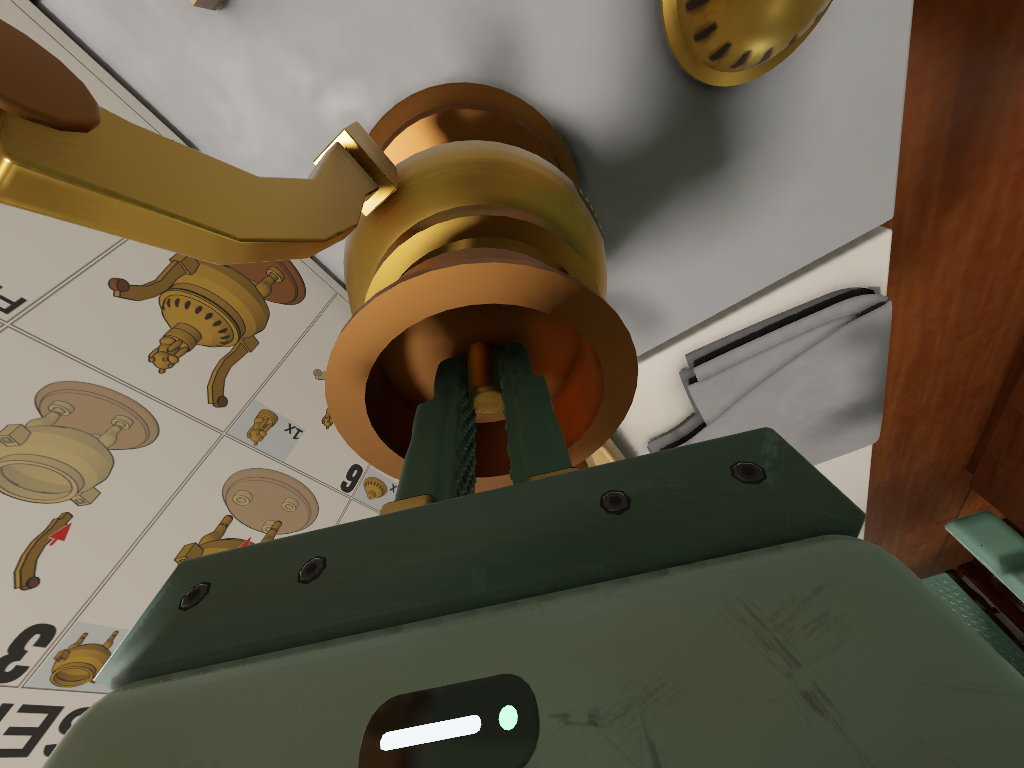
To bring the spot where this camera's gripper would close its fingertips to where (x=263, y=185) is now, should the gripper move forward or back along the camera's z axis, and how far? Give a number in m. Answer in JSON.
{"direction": "back", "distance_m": 0.070}

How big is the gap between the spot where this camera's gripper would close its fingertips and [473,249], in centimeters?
4.8

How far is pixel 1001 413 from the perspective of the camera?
196.2 centimetres

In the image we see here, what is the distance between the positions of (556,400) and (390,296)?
9.6 centimetres

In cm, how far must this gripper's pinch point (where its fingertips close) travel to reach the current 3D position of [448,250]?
11.4

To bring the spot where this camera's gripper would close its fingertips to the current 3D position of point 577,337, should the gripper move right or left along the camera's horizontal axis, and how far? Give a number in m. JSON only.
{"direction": "right", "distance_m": 0.038}

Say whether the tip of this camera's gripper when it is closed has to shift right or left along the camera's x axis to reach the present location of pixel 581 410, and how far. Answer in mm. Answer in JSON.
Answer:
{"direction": "right", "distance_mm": 39}

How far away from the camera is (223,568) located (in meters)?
0.07

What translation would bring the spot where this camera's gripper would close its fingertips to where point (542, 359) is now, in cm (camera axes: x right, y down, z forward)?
(2.4, -0.6, 1.0)

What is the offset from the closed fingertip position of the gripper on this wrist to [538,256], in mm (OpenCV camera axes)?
(28, -77, 86)

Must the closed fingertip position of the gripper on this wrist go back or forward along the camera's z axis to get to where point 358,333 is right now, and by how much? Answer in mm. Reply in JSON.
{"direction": "back", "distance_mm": 46}

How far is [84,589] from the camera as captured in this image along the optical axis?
0.18 meters

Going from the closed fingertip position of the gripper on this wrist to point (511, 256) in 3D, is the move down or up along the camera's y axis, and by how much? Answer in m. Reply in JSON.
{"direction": "up", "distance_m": 0.038}

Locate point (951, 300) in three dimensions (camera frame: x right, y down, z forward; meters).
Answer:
(1.721, -0.327, 1.456)

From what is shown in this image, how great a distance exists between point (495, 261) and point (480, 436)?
0.10m

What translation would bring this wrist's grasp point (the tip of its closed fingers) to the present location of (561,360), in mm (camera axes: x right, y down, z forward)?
(32, -5, 12)

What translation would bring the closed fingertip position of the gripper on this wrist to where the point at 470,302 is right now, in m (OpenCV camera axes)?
(-0.001, -0.018, -0.048)

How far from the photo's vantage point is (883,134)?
287mm

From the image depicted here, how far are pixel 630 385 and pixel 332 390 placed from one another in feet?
0.33

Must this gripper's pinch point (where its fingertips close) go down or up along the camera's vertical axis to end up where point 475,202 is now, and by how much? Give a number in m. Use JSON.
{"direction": "up", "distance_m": 0.068}
